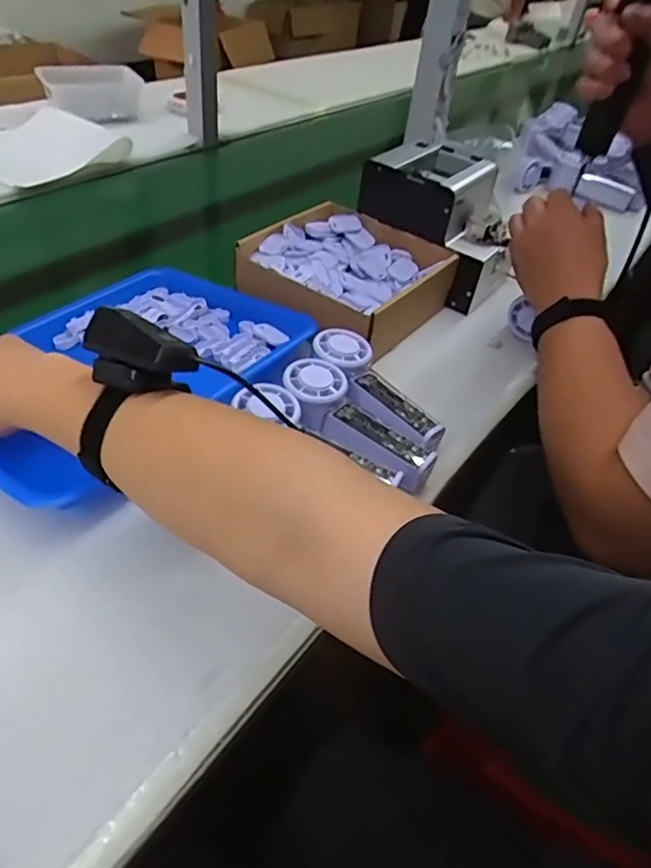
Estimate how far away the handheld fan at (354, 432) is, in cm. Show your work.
Edge pixels: (288, 366), (435, 461)
Actual size ≈ 15.4 cm
Size in pixels = √((435 - 288)² + (461 - 366)²) = 175 px
Focal length ≈ 580 px
Distance from the camera = focal length × actual size / size in pixels = 580 × 15.4 / 175 = 51.0 cm
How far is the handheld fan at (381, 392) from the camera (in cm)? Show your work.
Edge pixels: (324, 330), (431, 450)
Actual size ≈ 15.0 cm
Size in pixels = √((431 - 324)² + (450 - 330)²) = 161 px
Distance from the camera = focal length × actual size / size in pixels = 580 × 15.0 / 161 = 54.0 cm
